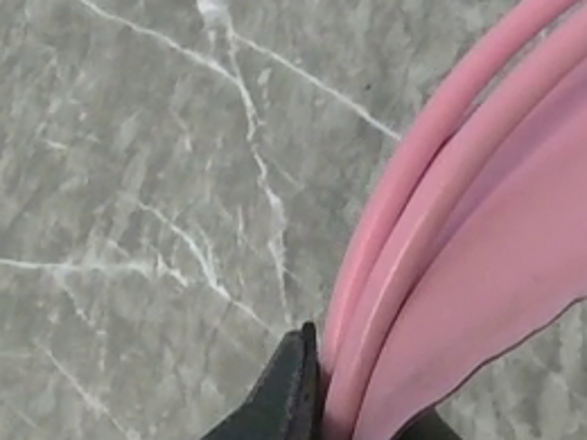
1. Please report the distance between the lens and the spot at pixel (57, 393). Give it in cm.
42.9 cm
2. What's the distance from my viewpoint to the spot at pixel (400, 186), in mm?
116 mm
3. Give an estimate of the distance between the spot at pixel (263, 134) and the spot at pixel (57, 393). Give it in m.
0.157 m
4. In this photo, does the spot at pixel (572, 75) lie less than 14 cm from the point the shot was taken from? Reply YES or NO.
YES
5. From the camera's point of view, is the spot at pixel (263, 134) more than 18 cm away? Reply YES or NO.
YES
